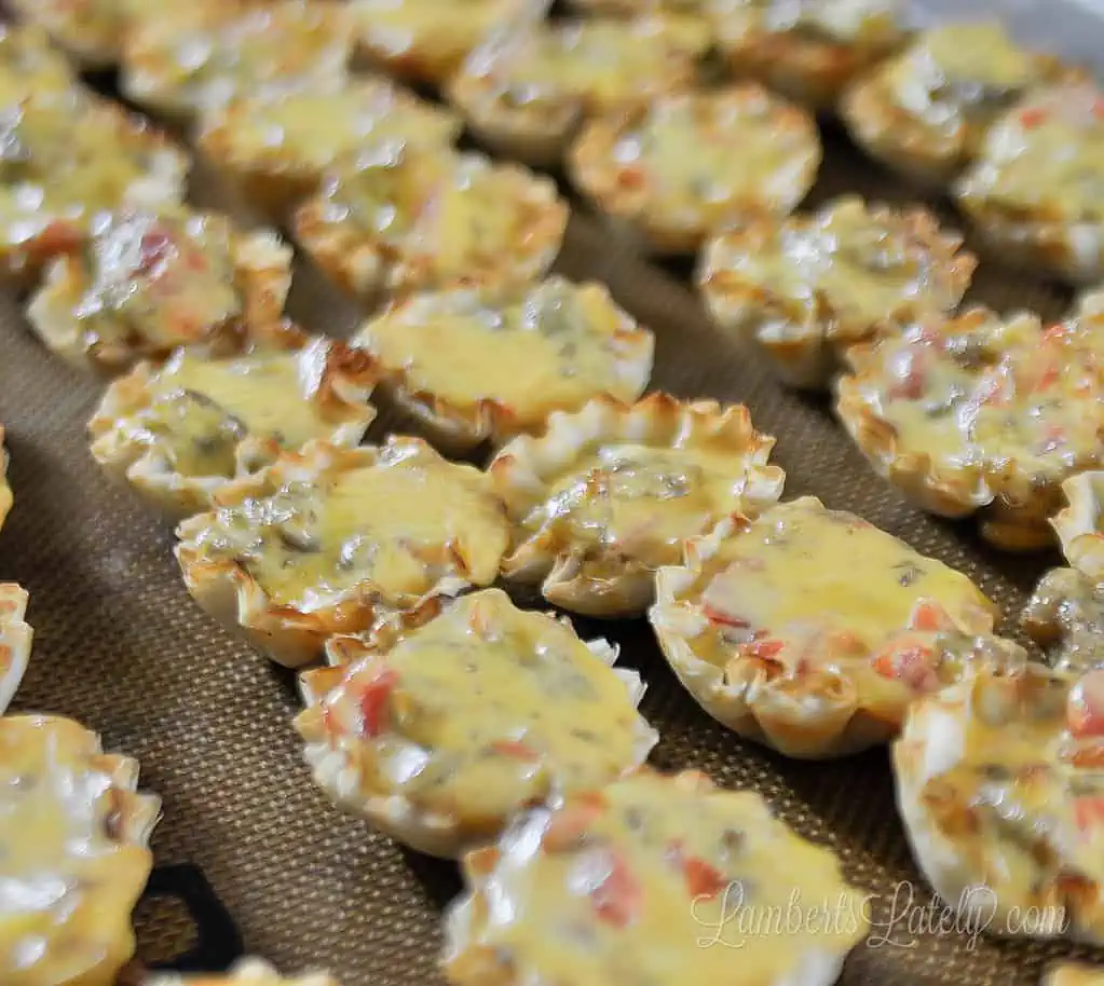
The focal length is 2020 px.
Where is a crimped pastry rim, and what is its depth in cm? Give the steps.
Location: (398, 805)
Endpoints: (305, 755), (643, 693)
Apparent span = √((643 − 305)² + (755 − 693)²) = 344 px
Physical span ≈ 4.3 cm
Depth = focal length × physical span / apparent span = 2020 × 4.3 / 344 = 25.2 cm
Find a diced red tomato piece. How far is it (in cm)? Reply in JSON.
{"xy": [618, 894], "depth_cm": 23.3}
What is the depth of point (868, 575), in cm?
26.7
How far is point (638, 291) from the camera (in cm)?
34.2
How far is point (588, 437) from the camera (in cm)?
29.5
